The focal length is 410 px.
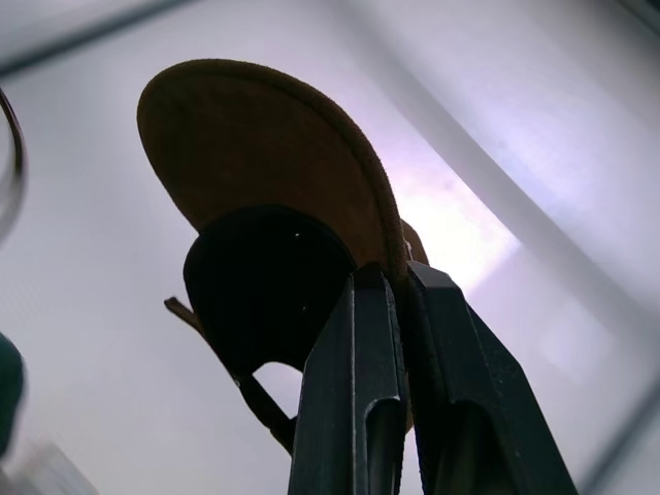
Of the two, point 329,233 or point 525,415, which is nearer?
point 525,415

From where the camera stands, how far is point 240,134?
123mm

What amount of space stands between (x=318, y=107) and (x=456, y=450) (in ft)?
0.240

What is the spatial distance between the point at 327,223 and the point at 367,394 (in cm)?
7.8

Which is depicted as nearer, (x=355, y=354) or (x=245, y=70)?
(x=355, y=354)

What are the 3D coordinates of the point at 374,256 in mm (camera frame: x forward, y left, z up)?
(95, -12, -2)

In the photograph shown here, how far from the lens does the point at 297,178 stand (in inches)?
5.00

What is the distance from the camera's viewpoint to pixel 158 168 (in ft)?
0.487

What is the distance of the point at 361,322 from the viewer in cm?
7.2

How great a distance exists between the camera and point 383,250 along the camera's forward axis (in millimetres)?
90

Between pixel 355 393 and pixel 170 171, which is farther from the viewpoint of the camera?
pixel 170 171

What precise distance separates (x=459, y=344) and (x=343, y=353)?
20mm

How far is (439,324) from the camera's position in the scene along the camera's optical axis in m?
0.072

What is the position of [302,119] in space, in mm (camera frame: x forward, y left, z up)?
(101, 5, 32)

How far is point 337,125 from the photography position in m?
0.090

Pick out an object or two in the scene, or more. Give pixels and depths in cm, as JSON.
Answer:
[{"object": "brown cap", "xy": [268, 176], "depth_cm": 13.5}]

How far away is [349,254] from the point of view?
0.428 ft

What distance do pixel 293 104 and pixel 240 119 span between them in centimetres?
2.5
